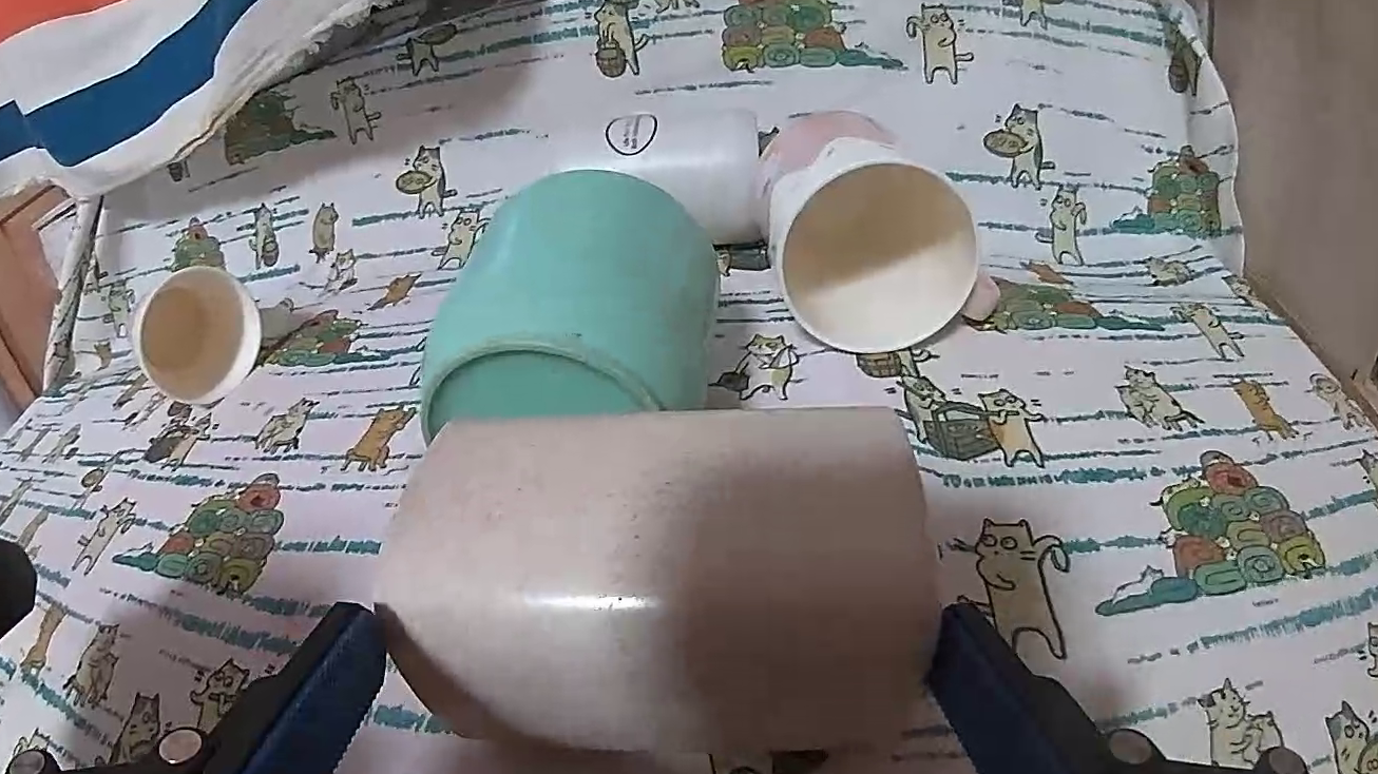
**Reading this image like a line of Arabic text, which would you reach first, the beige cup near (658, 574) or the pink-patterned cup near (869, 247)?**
the pink-patterned cup

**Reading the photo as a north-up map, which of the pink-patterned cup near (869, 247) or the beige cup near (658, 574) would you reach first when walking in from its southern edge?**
the beige cup

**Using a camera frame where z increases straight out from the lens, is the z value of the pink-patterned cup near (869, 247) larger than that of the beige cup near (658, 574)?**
yes

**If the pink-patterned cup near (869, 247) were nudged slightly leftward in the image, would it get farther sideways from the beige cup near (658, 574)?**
no

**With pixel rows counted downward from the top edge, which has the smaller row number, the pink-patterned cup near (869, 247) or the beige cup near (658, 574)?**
the pink-patterned cup

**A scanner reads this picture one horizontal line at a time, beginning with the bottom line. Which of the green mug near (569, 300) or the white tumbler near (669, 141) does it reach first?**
the green mug

